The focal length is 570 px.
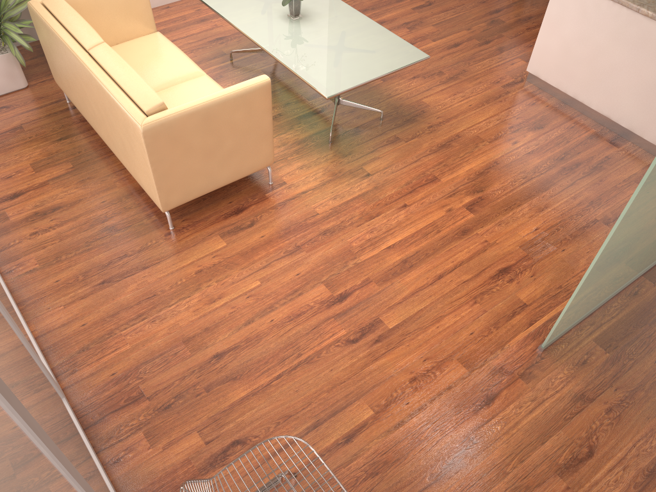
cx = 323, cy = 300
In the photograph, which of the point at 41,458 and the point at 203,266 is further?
the point at 203,266

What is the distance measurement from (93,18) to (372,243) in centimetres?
268

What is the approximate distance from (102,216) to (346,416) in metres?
2.15

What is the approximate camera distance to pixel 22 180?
13.0 feet

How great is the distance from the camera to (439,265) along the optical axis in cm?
359

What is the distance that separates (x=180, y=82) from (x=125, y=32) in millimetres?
766

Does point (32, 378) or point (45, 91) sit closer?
point (32, 378)

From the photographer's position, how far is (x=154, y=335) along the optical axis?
320 centimetres

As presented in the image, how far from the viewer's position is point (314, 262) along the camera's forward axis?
141 inches

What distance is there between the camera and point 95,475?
218cm

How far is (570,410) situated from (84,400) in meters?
2.55

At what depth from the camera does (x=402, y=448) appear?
2824mm

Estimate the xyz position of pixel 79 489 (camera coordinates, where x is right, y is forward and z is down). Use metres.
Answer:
(-0.65, 1.49, 0.50)

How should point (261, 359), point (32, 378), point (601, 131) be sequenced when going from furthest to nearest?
1. point (601, 131)
2. point (261, 359)
3. point (32, 378)

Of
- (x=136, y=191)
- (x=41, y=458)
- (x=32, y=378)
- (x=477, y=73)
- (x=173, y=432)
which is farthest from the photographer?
(x=477, y=73)

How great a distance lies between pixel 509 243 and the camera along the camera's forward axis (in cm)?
373

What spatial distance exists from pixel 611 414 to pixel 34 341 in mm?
3084

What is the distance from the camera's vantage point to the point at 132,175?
4.03m

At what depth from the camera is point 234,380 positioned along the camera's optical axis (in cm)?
303

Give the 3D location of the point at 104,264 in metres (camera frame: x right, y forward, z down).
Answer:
(-1.36, 3.51, -0.22)

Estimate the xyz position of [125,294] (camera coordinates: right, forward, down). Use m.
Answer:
(-1.18, 3.37, -0.04)

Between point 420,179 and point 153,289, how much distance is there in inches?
79.8

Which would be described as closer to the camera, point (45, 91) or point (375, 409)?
point (375, 409)
